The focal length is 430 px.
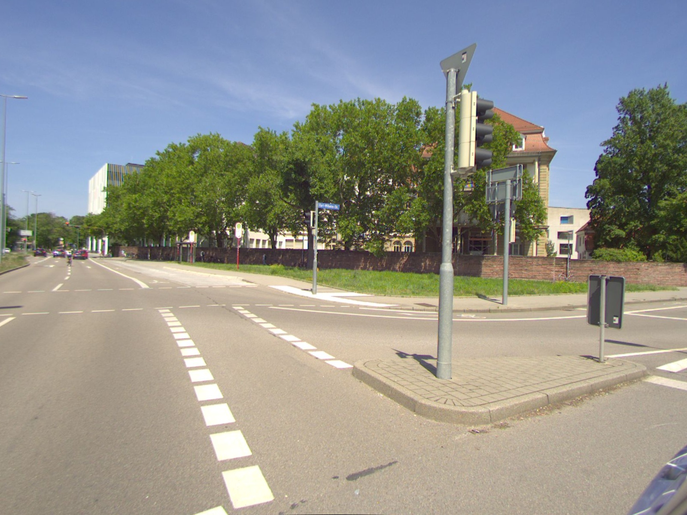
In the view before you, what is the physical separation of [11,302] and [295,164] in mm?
19987

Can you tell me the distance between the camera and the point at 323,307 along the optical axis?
12683mm

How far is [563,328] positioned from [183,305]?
32.5 feet

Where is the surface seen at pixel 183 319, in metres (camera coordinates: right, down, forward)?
(-3.53, 1.31, 9.37)

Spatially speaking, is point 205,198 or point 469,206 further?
point 205,198

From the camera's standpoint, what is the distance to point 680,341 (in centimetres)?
905

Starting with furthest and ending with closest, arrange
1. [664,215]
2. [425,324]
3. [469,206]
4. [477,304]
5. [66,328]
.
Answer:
1. [664,215]
2. [469,206]
3. [477,304]
4. [425,324]
5. [66,328]

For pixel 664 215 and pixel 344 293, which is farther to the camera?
pixel 664 215

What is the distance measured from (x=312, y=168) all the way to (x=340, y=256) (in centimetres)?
1919

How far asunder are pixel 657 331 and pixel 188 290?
1430 centimetres

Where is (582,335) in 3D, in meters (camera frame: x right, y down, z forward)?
(5.24, 1.65, 9.48)

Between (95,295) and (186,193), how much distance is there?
49804mm

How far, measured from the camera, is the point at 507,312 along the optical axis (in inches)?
560

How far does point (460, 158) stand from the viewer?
15.6ft

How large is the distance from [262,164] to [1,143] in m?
26.2

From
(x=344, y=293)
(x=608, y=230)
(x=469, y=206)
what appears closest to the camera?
(x=344, y=293)

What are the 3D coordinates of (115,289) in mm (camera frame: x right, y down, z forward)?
(-8582, 1144, 15924)

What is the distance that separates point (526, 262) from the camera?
42.8m

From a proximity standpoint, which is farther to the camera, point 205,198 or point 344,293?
point 205,198

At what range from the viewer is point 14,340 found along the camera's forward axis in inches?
272

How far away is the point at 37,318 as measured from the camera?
9180mm

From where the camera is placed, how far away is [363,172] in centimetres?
4447

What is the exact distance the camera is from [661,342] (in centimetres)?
888
